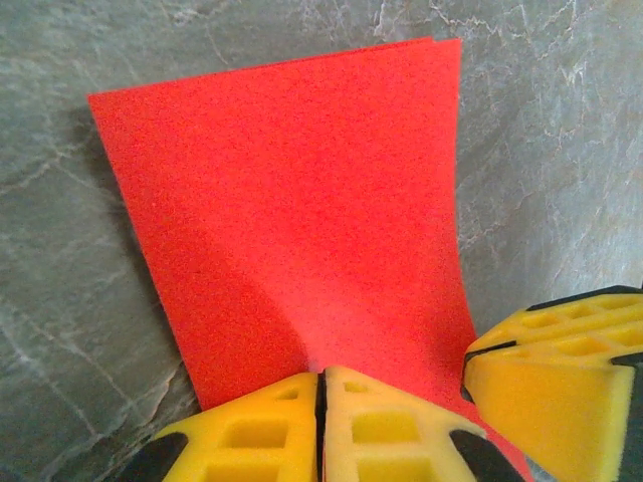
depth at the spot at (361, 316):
10.2 cm
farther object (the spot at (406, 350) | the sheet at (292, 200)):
The spot at (406, 350)
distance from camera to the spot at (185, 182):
6.8 cm
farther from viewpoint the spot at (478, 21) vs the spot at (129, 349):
The spot at (478, 21)
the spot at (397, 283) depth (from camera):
11.0 cm
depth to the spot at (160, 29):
6.3 cm
